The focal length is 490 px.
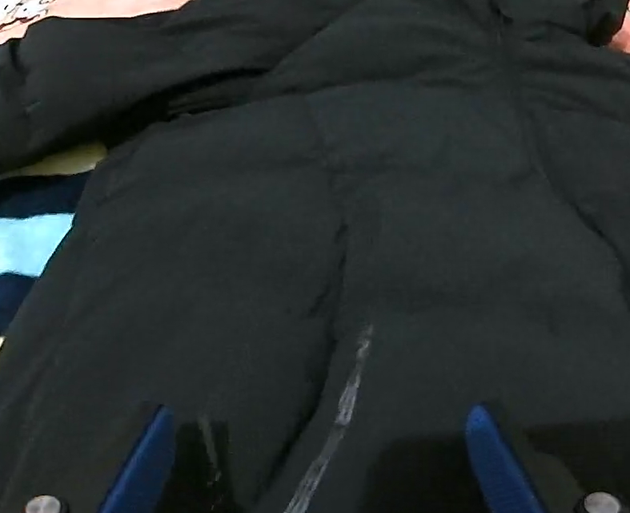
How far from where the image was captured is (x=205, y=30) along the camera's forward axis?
301 mm

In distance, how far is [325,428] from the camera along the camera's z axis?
0.409 feet

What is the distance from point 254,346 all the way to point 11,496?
0.314 ft

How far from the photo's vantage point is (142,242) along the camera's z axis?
0.628 feet

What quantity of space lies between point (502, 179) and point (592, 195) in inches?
2.42

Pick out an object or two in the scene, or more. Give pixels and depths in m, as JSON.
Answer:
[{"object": "black hooded puffer jacket", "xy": [450, 217], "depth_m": 0.204}]

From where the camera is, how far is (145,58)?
10.87 inches

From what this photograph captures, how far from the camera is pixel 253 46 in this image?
0.983ft

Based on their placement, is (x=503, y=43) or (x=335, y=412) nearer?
(x=335, y=412)

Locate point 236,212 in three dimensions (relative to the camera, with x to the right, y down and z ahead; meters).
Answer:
(-0.033, -0.018, 0.203)

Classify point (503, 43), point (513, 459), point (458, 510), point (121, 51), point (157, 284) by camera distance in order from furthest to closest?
point (503, 43)
point (121, 51)
point (157, 284)
point (458, 510)
point (513, 459)

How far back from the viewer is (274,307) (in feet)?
0.54

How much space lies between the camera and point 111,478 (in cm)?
7.5

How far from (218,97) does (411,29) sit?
0.16 metres

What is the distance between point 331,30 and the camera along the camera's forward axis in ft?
1.07

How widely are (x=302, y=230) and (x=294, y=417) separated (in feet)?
0.28

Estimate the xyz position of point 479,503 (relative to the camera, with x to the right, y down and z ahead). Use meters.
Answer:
(0.040, 0.060, 0.103)

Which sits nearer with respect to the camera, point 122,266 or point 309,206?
point 122,266
